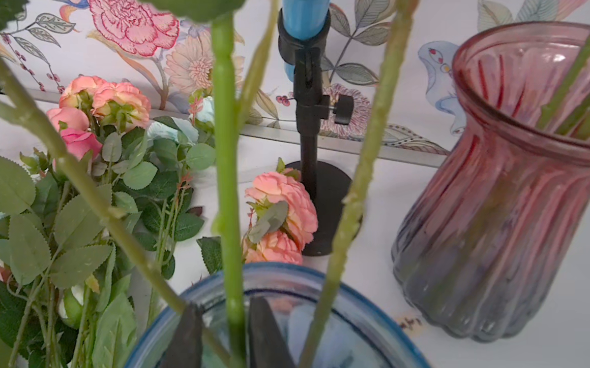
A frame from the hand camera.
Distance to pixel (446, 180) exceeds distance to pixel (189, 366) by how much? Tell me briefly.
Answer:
That's about 19.0 cm.
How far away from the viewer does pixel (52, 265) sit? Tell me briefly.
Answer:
It's about 29.2 cm away.
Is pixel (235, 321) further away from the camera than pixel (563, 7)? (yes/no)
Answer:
no
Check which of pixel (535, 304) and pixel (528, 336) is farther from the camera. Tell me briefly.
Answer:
Probably pixel (528, 336).
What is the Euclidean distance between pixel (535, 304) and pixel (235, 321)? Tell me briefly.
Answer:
Somewhere around 26.4 cm.
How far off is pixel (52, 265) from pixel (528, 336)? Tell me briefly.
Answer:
40.9 cm or so.
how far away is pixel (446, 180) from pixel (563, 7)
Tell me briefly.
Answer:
About 19.4 cm, straight-line.
